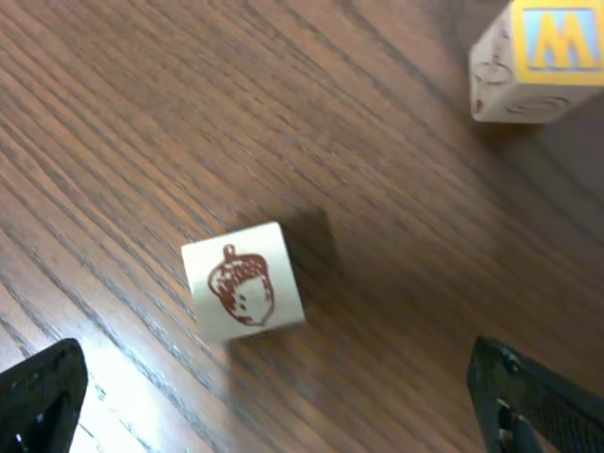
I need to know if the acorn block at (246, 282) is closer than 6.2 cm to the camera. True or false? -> false
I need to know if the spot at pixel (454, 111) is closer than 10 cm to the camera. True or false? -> false
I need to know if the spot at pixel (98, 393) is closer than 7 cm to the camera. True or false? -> false
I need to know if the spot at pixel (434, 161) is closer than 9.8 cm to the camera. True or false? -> false
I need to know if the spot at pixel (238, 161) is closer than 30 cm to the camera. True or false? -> true
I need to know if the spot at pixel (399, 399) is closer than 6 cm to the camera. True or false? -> false
